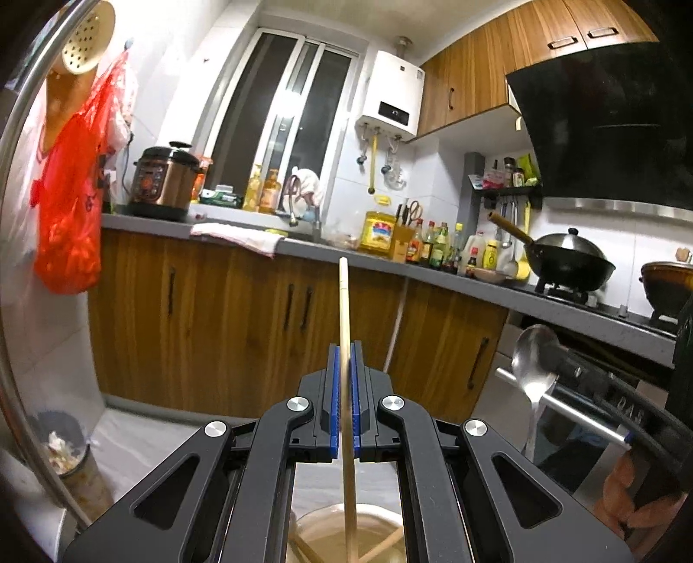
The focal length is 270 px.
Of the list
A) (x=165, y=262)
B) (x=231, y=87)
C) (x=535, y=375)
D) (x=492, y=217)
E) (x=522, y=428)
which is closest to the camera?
(x=535, y=375)

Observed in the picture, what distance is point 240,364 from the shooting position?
86.2cm

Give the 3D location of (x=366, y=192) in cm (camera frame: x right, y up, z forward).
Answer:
(10.8, 53.9, 146.3)

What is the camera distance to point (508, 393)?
52.6 cm

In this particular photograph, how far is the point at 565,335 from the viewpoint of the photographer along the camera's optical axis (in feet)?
1.427

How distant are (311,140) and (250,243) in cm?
105.7

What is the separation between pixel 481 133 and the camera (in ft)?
3.490

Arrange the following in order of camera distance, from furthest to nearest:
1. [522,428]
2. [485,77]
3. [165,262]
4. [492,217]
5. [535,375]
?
[485,77] > [165,262] > [492,217] > [522,428] > [535,375]

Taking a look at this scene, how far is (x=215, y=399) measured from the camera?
2.806 ft

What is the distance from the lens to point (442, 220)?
4.543ft

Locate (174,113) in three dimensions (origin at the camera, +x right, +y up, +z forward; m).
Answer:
(-0.852, 0.857, 0.903)

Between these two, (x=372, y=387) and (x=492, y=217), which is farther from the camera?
(x=492, y=217)

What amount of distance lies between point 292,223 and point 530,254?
92.5cm

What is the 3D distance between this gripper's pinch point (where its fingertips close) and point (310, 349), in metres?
0.847

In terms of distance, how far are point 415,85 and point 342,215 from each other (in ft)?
3.199

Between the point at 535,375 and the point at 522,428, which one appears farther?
the point at 522,428

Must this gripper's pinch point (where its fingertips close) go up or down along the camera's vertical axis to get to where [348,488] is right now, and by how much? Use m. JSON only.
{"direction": "down", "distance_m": 0.050}

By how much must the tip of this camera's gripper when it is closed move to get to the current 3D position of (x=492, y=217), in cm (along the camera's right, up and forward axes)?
(38.8, 22.0, 49.2)

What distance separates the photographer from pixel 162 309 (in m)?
0.727

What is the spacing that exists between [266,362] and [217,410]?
0.988 ft

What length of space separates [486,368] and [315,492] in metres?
0.701

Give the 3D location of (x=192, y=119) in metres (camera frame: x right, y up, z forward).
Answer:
(-0.753, 0.814, 0.953)

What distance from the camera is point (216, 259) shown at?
76.8 centimetres

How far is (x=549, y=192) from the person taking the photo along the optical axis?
861 mm

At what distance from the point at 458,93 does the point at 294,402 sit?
1506mm

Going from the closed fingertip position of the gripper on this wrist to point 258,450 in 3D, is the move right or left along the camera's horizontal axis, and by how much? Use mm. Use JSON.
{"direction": "left", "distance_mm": 23}

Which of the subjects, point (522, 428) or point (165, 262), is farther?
point (165, 262)
